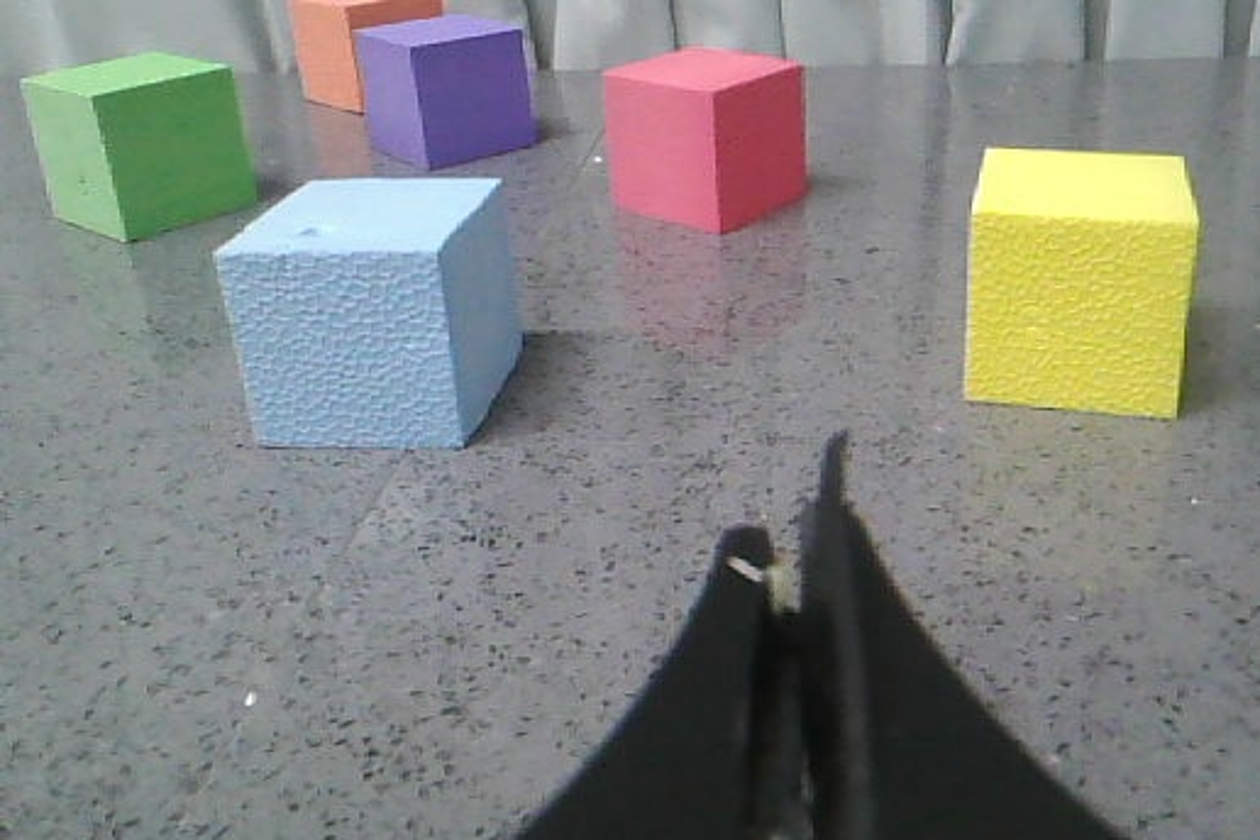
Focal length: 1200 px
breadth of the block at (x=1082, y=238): 59 millimeters
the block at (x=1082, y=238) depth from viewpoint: 325 millimeters
